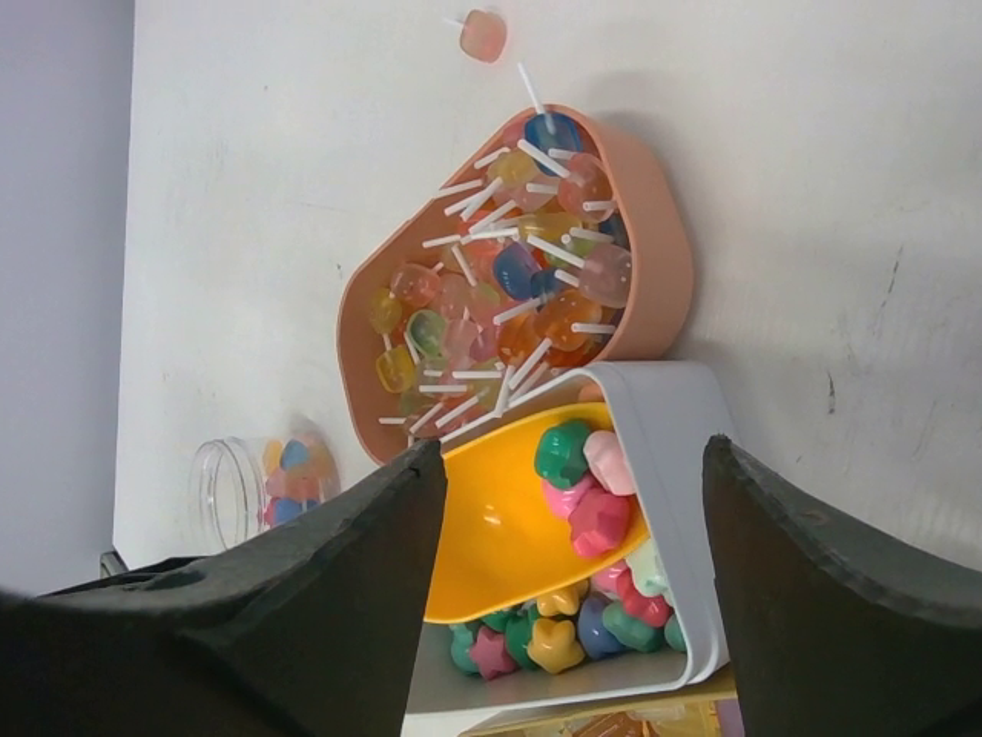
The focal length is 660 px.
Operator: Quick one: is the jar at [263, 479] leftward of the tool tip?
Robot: yes
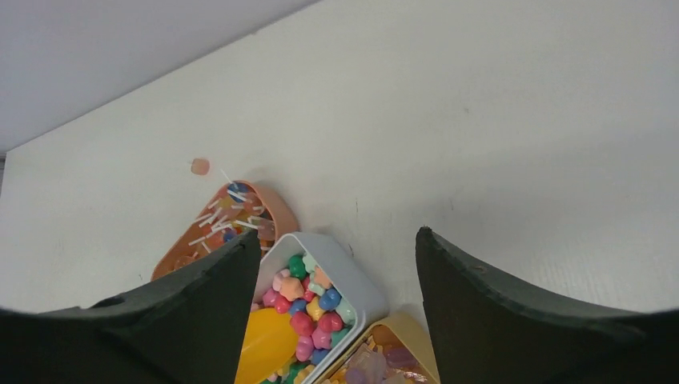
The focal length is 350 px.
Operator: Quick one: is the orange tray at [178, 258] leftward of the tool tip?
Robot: yes
